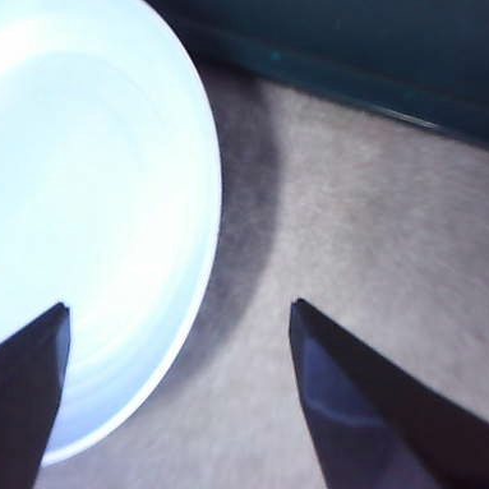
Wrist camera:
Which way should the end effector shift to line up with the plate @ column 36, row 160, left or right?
Left
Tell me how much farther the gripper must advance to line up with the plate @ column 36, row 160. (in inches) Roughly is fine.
6 in
